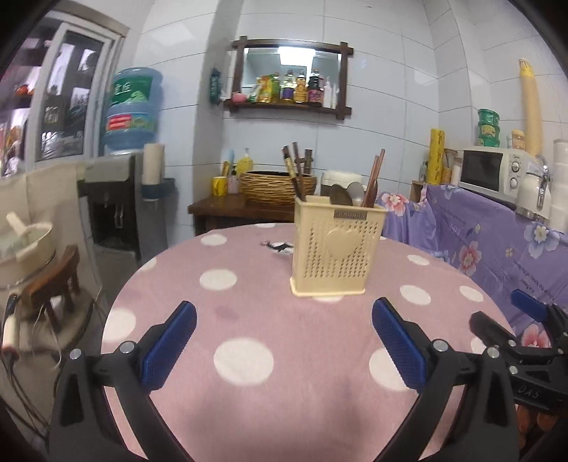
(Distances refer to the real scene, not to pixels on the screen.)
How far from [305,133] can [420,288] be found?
1138 mm

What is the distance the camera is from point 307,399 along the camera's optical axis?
176 mm

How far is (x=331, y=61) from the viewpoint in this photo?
41.17 inches

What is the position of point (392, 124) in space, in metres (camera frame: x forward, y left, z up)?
(1.166, -0.714, 0.754)

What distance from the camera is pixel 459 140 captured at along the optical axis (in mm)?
924

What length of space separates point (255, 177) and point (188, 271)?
630 mm

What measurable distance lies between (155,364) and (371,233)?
0.325 m

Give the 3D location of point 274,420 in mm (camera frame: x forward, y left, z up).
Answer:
(151, 9, -169)

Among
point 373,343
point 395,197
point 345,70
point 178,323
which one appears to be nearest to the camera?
point 178,323

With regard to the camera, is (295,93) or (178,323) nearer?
(178,323)

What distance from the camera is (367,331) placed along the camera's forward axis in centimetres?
27.6

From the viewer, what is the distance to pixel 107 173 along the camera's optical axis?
0.646 metres

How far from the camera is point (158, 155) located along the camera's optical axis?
71.5cm

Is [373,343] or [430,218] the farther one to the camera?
[430,218]

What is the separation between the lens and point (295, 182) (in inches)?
13.44

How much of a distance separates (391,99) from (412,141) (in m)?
0.324

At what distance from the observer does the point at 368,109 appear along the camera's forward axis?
45.10 inches

